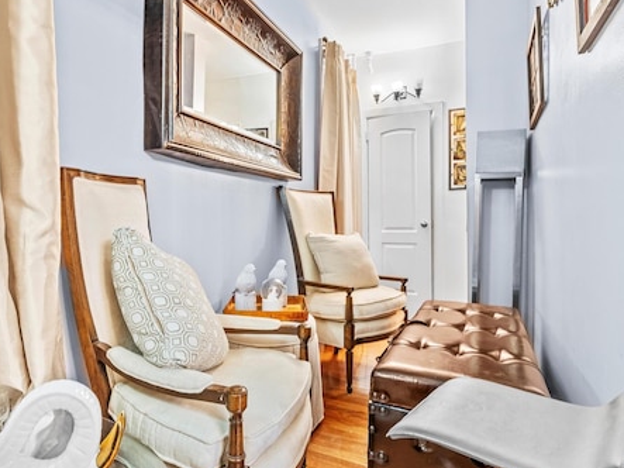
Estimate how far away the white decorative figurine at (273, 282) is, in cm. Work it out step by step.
Edge pixels: (277, 260), (277, 311)
Actual size ≈ 26.5 cm
Apparent size = 311 − 260 = 51 px
Focal length ≈ 410 px
Depth = focal length × actual size ÷ apparent size = 410 × 26.5 ÷ 51 = 213.0 cm
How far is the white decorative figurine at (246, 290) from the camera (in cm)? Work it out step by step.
Edge pixels: (246, 264), (246, 311)
Actual size ≈ 23.5 cm
Apparent size = 311 − 264 = 47 px
Depth = focal length × actual size ÷ apparent size = 410 × 23.5 ÷ 47 = 205.0 cm
